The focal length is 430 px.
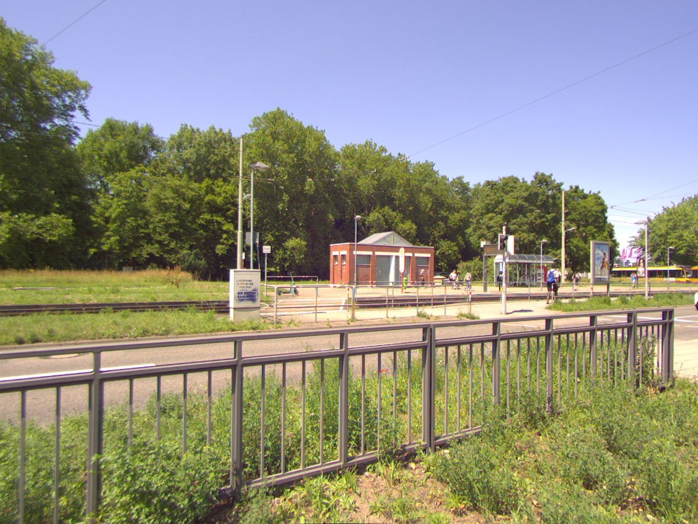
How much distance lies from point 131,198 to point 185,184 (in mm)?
10428

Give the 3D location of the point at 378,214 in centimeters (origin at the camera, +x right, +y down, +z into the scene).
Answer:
(469, -726, 6849)

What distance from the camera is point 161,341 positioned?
368 inches

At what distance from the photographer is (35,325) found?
9028 mm

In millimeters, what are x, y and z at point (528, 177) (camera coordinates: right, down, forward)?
(26167, -11816, 62987)

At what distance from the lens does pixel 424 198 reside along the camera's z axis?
237ft

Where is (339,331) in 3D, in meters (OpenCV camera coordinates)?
(-0.26, 1.74, 11.24)

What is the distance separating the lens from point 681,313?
16.2m

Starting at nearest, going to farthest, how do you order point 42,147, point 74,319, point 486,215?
point 74,319 → point 42,147 → point 486,215

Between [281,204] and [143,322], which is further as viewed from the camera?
[281,204]

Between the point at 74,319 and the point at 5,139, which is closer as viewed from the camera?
the point at 74,319

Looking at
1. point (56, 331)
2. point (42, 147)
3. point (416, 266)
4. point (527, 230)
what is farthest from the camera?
point (527, 230)

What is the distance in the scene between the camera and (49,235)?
36109 mm

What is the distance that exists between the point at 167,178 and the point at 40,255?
47.5 feet

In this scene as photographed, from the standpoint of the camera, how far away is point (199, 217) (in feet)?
163

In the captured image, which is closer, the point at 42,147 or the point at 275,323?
the point at 275,323

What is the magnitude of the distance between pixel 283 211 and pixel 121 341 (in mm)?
45091

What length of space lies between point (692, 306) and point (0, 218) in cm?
4568

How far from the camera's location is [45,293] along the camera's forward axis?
16895 millimetres

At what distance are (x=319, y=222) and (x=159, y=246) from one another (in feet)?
84.5

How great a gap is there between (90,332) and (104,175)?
59.1 m

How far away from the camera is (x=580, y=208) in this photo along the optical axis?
6590 centimetres

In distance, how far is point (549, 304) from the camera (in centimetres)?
1826
